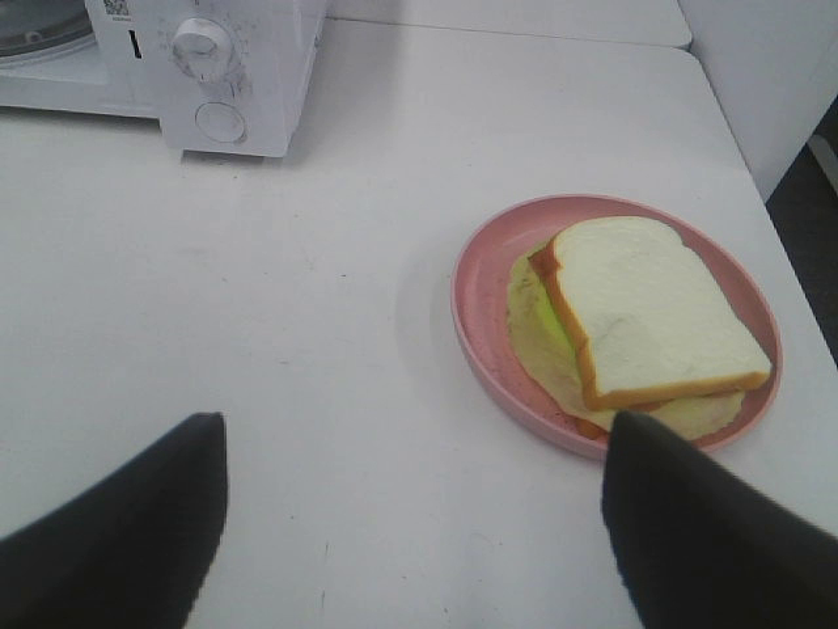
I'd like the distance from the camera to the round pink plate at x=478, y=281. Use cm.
44.9 centimeters.
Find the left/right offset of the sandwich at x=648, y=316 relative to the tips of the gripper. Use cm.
14.2 centimeters right.
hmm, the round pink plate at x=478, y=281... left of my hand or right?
Right.
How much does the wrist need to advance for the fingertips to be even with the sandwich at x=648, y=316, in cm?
25.5 centimeters.
